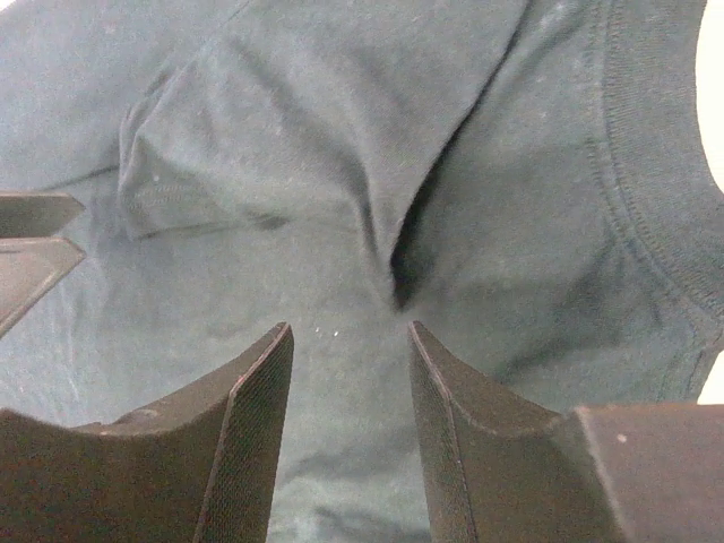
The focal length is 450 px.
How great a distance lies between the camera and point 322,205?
0.172 m

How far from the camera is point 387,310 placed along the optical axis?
0.210m

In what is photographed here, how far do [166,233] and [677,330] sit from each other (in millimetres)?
260

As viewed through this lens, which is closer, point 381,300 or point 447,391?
point 447,391

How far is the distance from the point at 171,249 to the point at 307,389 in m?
0.119

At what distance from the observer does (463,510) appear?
72mm

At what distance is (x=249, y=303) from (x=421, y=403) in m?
0.151

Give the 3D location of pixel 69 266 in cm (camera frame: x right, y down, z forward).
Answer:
(-13.1, -0.4, 19.7)

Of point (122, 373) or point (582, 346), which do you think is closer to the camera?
point (582, 346)

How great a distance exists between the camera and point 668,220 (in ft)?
0.500

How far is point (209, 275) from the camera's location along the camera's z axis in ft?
0.850

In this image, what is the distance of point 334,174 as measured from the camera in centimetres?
17.0

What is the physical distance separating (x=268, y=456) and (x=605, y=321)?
131mm

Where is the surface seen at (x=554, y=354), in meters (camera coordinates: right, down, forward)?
(0.077, 0.032, 0.180)

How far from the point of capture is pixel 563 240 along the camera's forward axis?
0.169m

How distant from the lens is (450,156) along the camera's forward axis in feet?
0.594

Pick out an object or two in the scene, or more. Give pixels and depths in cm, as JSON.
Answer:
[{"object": "ribbed collar", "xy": [645, 170], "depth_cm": 15.2}]

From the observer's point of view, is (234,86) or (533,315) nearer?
(533,315)
